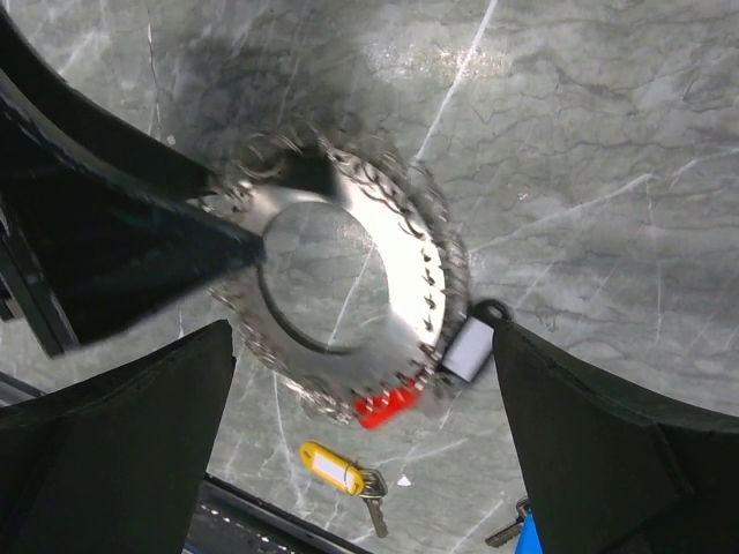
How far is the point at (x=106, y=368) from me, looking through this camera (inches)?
14.8 in.

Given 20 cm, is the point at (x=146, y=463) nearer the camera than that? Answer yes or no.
Yes.

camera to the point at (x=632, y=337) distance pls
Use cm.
19.0 cm.

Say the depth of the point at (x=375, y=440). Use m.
0.270 m.

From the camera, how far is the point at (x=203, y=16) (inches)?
9.1 in.

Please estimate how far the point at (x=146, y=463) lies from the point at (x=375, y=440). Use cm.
19.1 cm.

